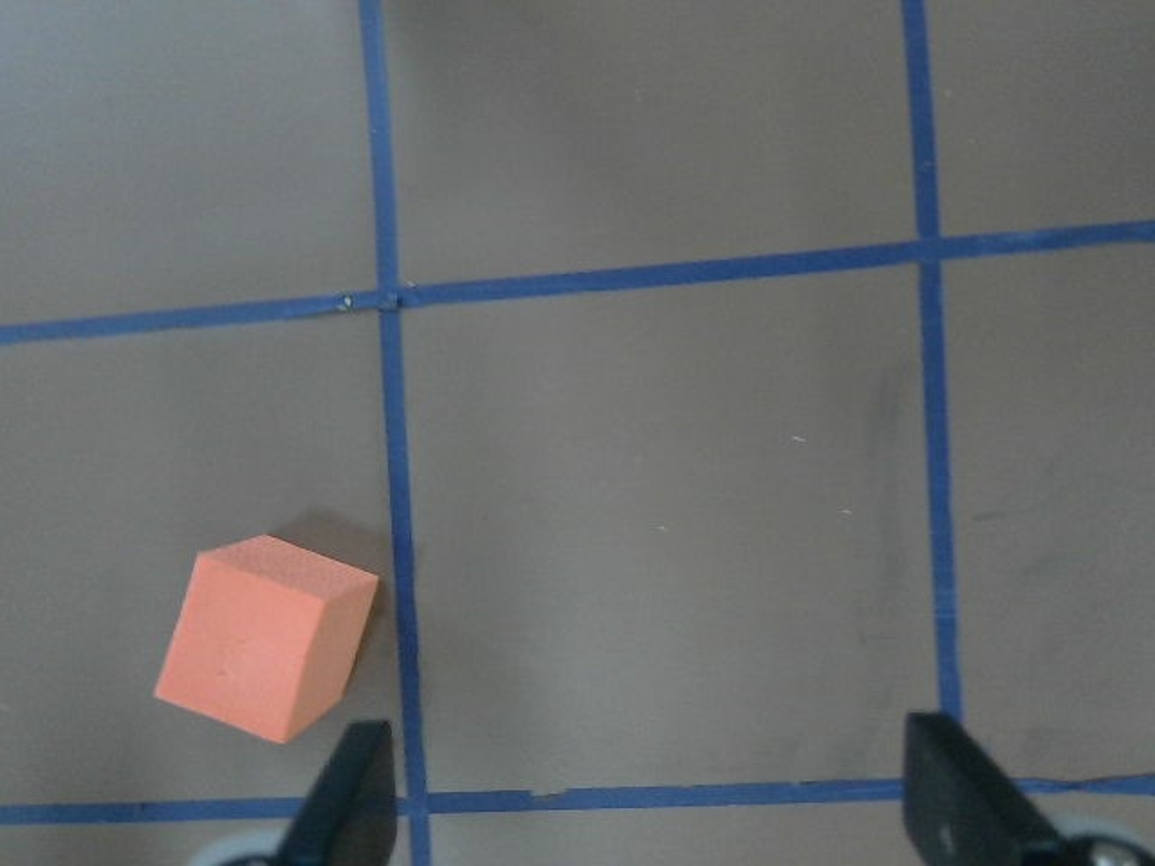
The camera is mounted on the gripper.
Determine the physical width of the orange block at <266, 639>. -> Looks like 7.7 centimetres.
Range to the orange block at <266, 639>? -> Roughly 33.3 centimetres from the viewpoint.
